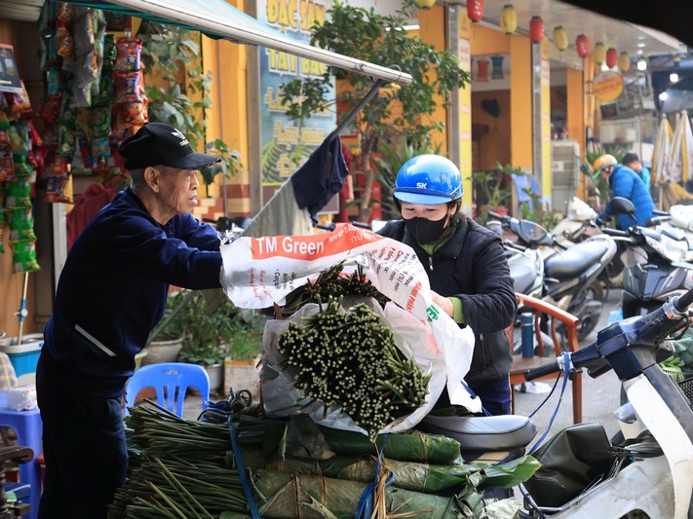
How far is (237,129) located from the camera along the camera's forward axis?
33.0 ft

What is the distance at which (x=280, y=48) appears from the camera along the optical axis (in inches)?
155

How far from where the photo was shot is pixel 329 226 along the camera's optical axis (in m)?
7.35

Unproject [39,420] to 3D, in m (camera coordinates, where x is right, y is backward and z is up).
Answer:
(-1.39, -4.29, -0.73)

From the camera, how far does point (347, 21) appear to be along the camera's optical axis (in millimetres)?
9298

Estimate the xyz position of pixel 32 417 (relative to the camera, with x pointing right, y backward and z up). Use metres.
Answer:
(-1.41, -4.25, -0.71)

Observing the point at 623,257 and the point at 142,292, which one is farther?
the point at 623,257

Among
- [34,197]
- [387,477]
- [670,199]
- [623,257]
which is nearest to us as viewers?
[387,477]

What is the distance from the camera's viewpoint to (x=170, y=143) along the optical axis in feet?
10.3

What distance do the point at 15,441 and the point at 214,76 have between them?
564 cm

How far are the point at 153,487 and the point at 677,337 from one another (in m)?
3.10

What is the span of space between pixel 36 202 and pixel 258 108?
3.22 m

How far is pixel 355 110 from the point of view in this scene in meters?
4.78

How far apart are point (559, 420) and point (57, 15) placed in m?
4.51

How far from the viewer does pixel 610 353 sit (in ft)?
11.6

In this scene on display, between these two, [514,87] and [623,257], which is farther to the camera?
[514,87]

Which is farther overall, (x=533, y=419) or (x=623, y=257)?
(x=623, y=257)

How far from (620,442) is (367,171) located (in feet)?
22.4

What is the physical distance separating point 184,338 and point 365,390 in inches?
215

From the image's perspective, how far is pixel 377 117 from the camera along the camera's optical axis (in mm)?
10028

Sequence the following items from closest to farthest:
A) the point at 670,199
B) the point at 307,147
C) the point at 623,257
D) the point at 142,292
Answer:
the point at 142,292 → the point at 307,147 → the point at 623,257 → the point at 670,199

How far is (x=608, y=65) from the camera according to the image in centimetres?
2175

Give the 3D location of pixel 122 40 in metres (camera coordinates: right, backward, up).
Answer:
(-1.35, -5.69, 1.32)
